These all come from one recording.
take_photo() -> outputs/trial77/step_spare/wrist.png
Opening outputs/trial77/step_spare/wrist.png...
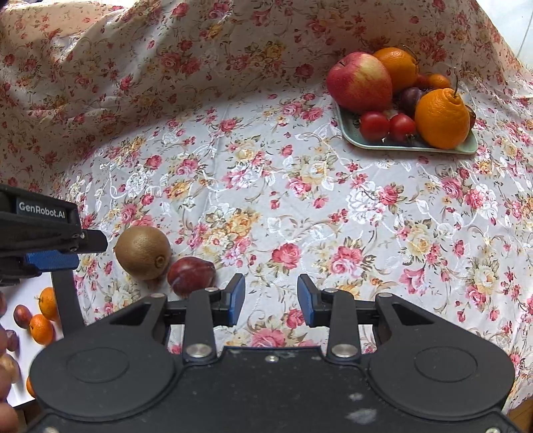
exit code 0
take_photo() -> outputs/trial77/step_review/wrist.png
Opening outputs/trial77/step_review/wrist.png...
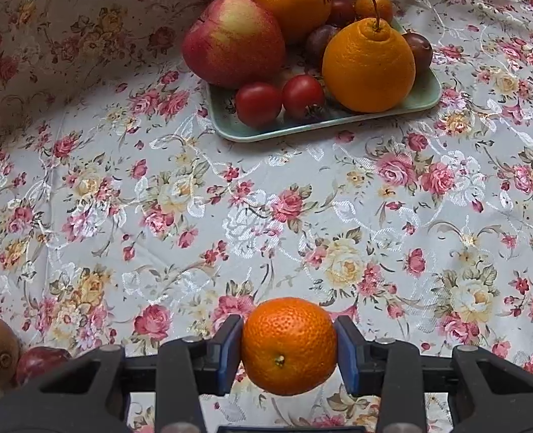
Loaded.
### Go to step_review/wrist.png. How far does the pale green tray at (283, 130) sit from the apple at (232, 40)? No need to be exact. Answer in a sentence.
A string stretched from the apple at (232, 40) to the pale green tray at (283, 130) would measure 3 inches.

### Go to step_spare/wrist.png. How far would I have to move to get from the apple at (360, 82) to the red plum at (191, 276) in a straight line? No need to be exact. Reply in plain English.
Straight-line distance, the apple at (360, 82) to the red plum at (191, 276): 9 inches.

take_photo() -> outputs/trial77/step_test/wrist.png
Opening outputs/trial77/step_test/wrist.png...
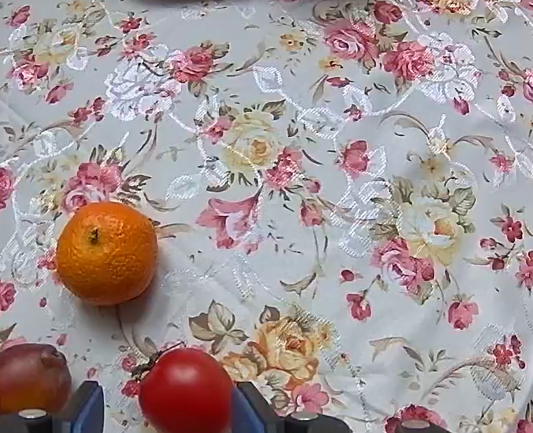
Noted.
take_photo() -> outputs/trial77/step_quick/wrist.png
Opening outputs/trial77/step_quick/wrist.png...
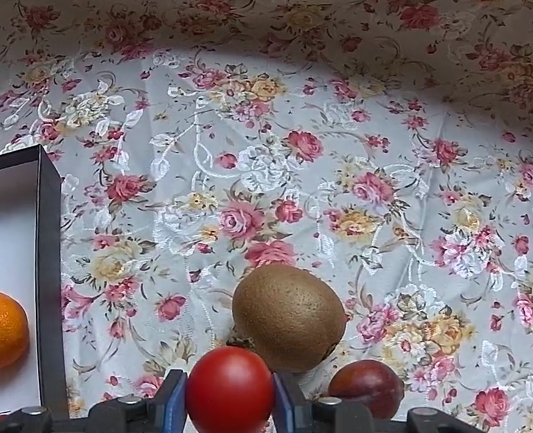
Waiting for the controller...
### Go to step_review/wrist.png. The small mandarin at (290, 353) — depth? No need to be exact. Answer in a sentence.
The depth at the small mandarin at (290, 353) is 4 inches.

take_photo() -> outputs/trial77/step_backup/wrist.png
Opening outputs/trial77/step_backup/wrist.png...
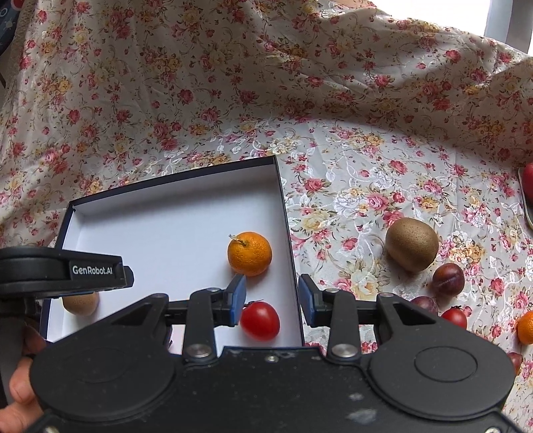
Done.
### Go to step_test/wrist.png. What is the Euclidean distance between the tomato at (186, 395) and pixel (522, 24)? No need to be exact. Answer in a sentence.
The direct distance between the tomato at (186, 395) and pixel (522, 24) works out to 10 inches.

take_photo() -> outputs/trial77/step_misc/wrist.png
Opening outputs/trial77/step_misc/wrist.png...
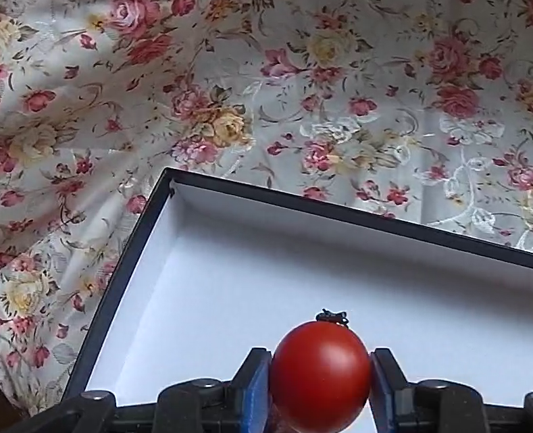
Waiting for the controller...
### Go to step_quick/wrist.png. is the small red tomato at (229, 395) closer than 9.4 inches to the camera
yes

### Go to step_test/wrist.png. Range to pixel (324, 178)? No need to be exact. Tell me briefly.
Along the camera's viewing axis, pixel (324, 178) is 8 inches out.

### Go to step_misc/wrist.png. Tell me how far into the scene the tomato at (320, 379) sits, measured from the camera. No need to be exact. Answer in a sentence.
The tomato at (320, 379) appears at a camera distance of 5 inches.

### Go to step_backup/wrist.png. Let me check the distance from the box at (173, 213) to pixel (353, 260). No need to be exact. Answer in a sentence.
The distance of the box at (173, 213) from pixel (353, 260) is about 9 inches.

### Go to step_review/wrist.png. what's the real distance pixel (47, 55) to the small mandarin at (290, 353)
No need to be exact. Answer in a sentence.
The 3D distance between pixel (47, 55) and the small mandarin at (290, 353) comes to 13 inches.

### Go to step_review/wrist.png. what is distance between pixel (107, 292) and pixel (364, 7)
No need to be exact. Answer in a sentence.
Taking depth into account, pixel (107, 292) and pixel (364, 7) are 12 inches apart.

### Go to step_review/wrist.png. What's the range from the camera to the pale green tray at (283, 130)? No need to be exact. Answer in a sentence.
The pale green tray at (283, 130) lies at roughly 10 inches from the camera.

